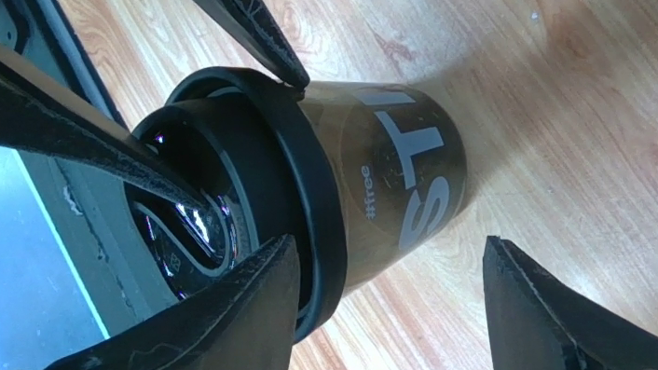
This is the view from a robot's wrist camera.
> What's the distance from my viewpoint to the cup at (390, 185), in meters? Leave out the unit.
0.187
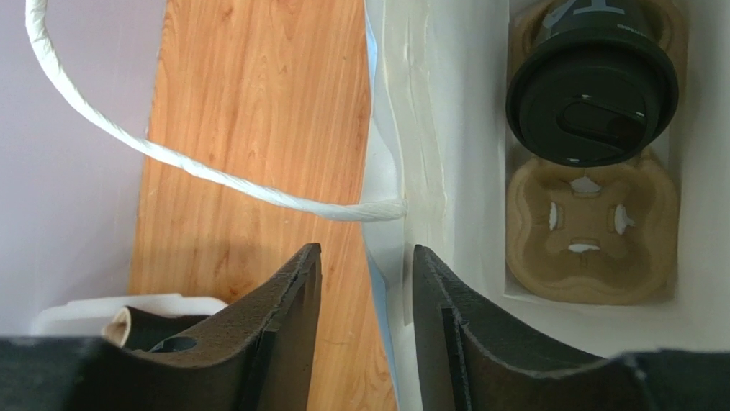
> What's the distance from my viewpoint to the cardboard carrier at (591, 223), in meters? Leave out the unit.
0.353
